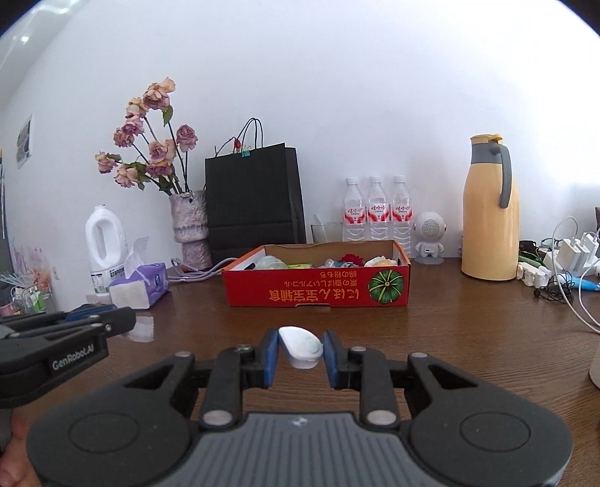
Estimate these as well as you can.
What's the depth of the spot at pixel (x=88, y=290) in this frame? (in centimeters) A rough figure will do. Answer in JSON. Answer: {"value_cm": 116}
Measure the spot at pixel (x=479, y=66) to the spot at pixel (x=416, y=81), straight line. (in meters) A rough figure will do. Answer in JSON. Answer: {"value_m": 0.22}
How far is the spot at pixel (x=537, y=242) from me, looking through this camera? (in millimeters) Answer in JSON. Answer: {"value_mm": 627}
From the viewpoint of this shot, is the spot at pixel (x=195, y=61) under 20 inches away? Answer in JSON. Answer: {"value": false}
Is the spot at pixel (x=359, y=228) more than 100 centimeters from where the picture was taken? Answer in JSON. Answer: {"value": false}
